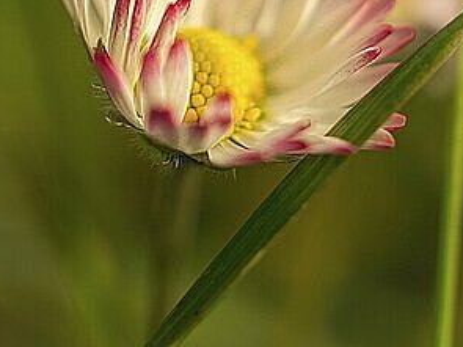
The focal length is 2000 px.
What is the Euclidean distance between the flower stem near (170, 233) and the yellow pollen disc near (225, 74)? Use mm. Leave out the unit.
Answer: 16
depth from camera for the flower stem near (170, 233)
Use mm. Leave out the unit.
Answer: 139
